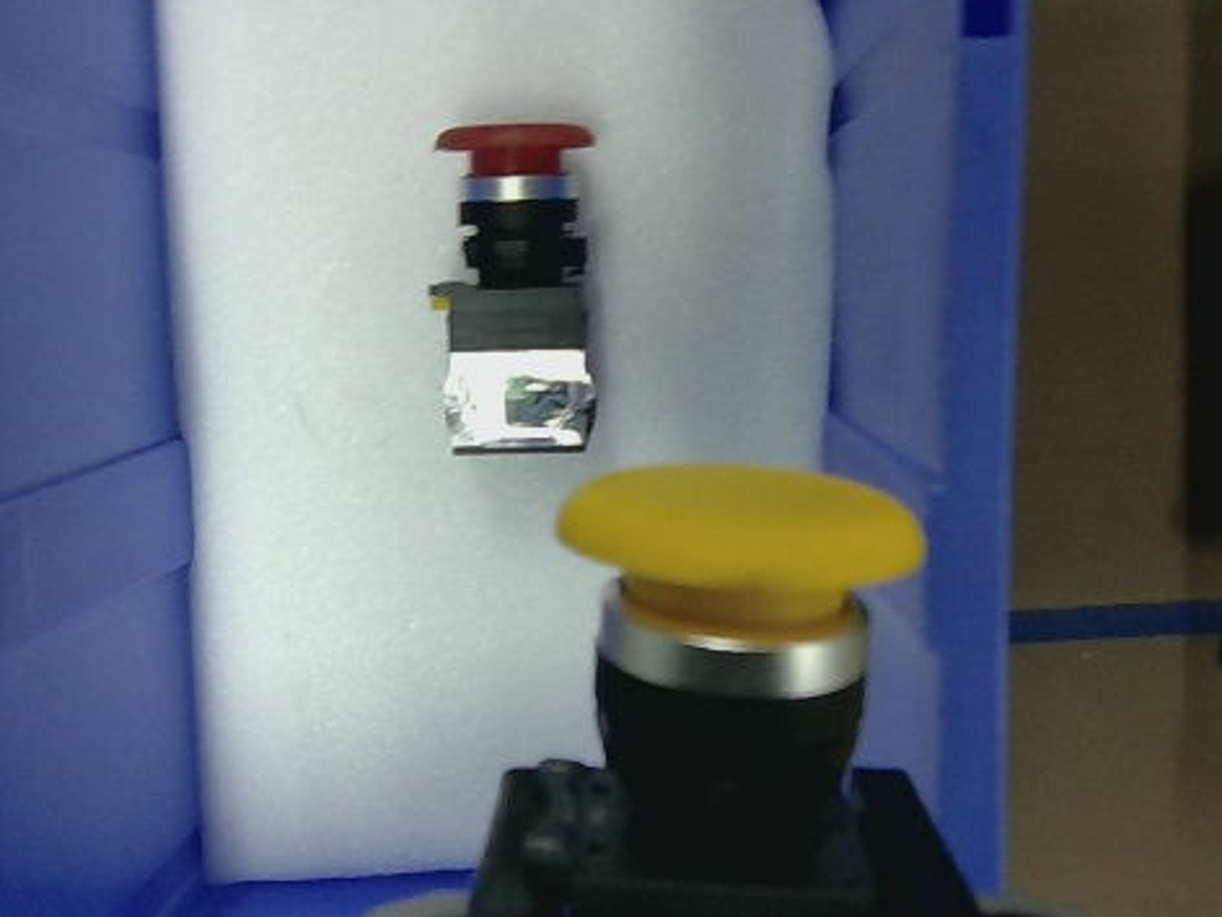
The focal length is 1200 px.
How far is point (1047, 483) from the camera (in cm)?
34.3
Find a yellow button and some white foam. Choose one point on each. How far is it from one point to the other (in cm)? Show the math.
Yellow button: at (728, 545), depth ≈ 13.7 cm
White foam: at (394, 615), depth ≈ 32.1 cm
Difference in the image plane ≈ 8.5 cm
Depth difference = 32.1 - 13.7 = 18.4 cm
Straight-line distance = √(difference in the image plane² + depth difference²) = √(8.5² + 18.4²) = 20.3 cm
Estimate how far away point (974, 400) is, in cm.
22.0
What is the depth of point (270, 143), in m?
0.308
